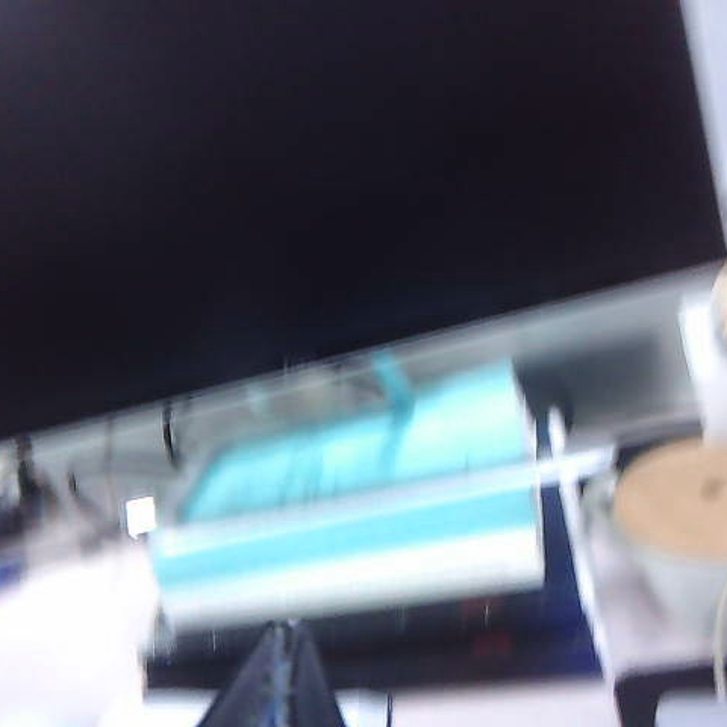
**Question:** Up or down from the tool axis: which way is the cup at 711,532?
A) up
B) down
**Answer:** B)

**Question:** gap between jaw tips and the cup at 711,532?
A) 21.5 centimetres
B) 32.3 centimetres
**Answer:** B)

